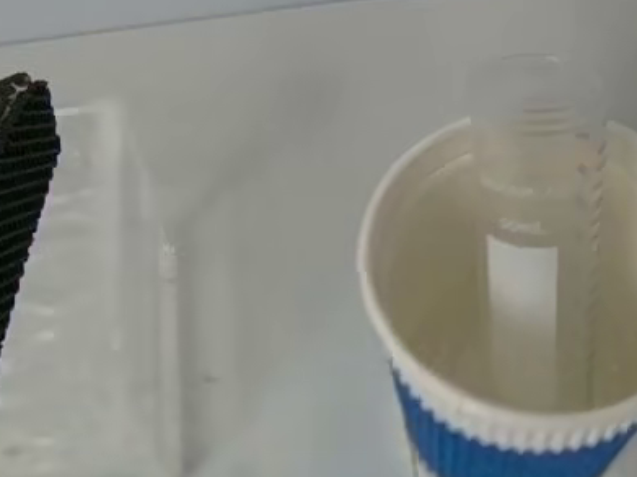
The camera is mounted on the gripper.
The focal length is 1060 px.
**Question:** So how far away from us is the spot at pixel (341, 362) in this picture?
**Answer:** 314 millimetres

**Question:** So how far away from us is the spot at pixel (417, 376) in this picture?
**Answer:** 212 millimetres

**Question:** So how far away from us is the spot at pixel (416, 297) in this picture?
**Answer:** 236 millimetres

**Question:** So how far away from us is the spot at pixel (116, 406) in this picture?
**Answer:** 308 millimetres

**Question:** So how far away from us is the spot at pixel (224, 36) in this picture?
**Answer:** 389 millimetres

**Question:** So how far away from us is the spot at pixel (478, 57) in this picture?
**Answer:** 376 millimetres

